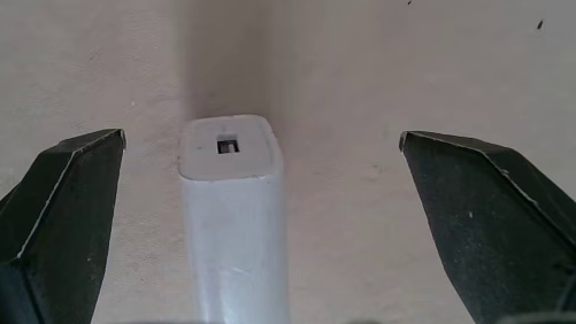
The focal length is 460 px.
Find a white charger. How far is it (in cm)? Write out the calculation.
Pixel: (231, 169)
Edge pixels: (188, 243), (285, 232)
Apparent size = sqrt((285 - 188)^2 + (243 - 232)^2) = 98 px
Physical size: about 2.4 cm
Depth = focal length * physical size / apparent size = 460 * 2.4 / 98 = 11.3 cm
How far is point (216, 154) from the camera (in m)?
0.110
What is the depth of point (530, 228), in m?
0.065
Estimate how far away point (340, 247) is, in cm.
14.1
